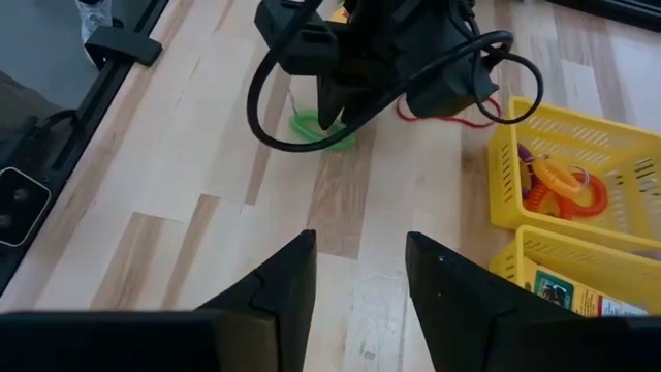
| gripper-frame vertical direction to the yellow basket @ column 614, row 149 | Down. |
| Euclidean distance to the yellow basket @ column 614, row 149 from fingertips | 13.4 inches. |
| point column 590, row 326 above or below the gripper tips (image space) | Below. |
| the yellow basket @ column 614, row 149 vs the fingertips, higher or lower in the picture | Higher. |
